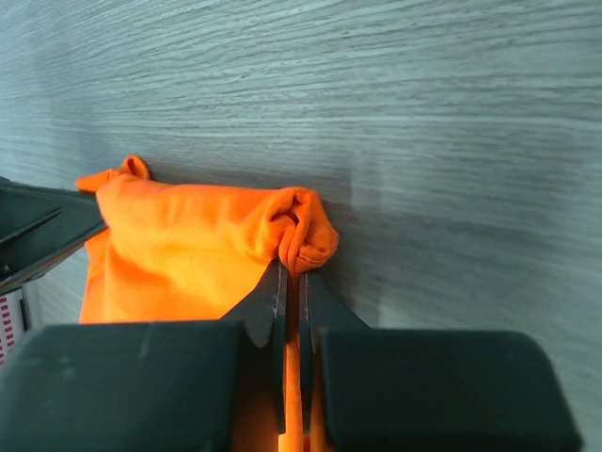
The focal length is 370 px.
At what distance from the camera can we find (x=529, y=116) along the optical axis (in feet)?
0.335

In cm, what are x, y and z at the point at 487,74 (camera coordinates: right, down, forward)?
(5.4, -4.4, 10.6)

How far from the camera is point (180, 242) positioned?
0.167 m

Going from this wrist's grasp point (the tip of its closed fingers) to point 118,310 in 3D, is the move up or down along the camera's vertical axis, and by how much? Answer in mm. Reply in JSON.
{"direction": "down", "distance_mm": 28}

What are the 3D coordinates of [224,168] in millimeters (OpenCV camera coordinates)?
(-39, -29, 185)

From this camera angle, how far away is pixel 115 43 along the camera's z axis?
22.8 cm

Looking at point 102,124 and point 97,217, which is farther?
point 102,124

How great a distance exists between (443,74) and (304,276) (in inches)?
3.06

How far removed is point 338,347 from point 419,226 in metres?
0.096

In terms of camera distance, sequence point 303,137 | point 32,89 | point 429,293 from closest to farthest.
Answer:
point 429,293
point 303,137
point 32,89

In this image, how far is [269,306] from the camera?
0.308ft

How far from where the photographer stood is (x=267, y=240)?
0.428 ft

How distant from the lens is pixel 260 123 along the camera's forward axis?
6.48 inches

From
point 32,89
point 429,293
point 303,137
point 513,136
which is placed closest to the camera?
point 513,136

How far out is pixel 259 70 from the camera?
0.523 ft

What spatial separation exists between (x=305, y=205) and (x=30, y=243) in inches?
7.28

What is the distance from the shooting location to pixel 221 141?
7.21 inches

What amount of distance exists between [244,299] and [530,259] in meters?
0.084

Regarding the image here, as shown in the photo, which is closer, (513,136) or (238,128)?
(513,136)

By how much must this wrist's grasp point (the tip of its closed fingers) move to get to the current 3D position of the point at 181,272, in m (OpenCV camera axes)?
(-0.057, 0.005, 0.030)

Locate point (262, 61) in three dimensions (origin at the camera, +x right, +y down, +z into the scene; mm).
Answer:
(-17, -70, 157)

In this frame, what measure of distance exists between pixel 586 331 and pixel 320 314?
0.254ft

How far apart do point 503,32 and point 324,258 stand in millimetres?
87

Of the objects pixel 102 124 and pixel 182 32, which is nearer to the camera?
pixel 182 32

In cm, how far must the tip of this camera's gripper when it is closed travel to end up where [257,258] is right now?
1.8

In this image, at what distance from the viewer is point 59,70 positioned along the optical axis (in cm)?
28.6

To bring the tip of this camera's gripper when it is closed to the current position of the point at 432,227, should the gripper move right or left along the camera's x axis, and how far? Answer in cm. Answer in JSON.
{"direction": "right", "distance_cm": 4.7}
